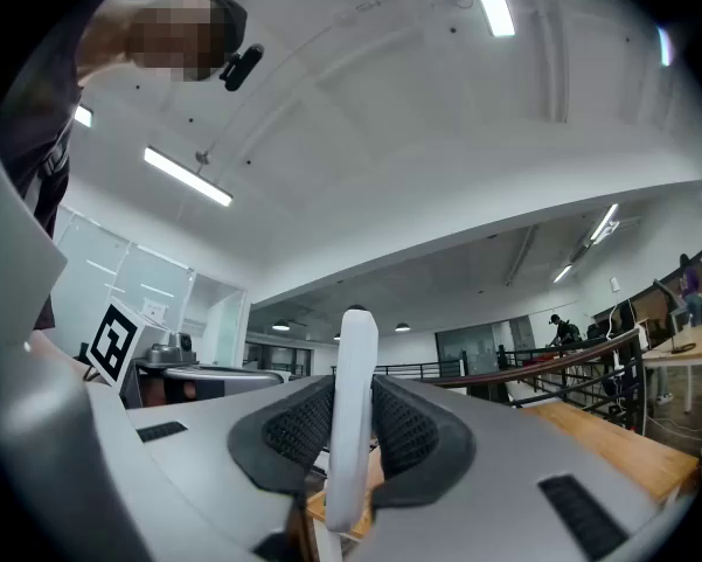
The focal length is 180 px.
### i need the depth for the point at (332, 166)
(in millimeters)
Somewhere near 2685 millimeters.

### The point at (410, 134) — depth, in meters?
I'd say 2.158 meters.

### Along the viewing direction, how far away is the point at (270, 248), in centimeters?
Estimated at 385.3 centimeters.

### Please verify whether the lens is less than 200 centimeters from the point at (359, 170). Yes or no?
no

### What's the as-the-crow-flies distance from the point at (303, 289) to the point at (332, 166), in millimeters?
Roughly 2095 millimeters in a straight line.

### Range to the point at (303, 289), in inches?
Approximately 108.3 inches.

